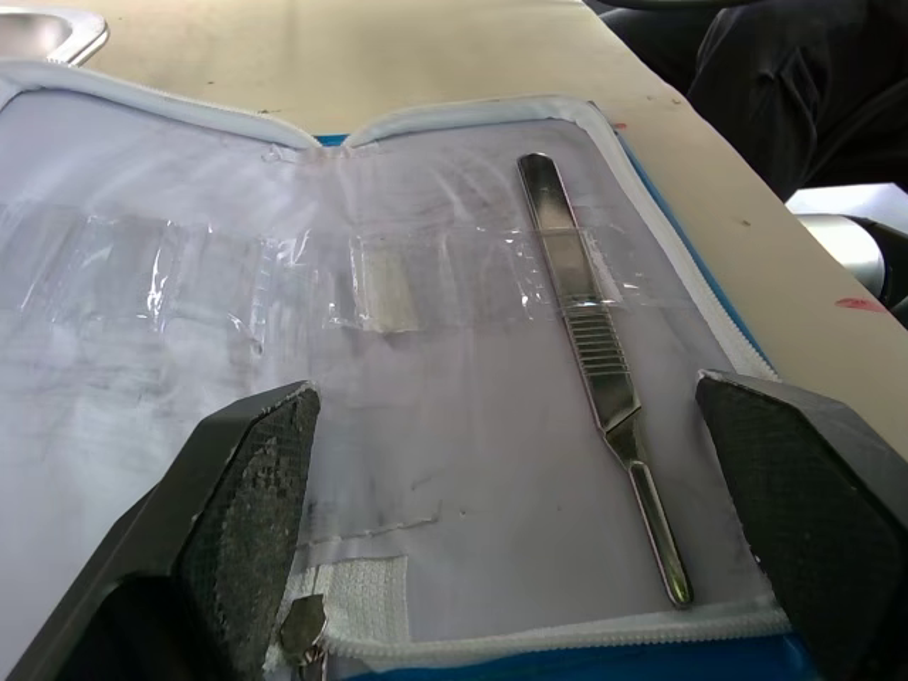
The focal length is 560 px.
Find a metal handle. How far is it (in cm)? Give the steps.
Position in the image: (663, 545)
Opposite edges: (634, 461), (684, 606)
Size in pixels = √((684 − 634)² + (606 − 461)²) = 153 px
Real size ≈ 2.3 cm
Distance = focal length × real size ÷ size in pixels = 560 × 2.3 ÷ 153 = 8.4 cm
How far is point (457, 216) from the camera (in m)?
0.144
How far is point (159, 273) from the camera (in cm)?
12.8
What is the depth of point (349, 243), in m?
0.138
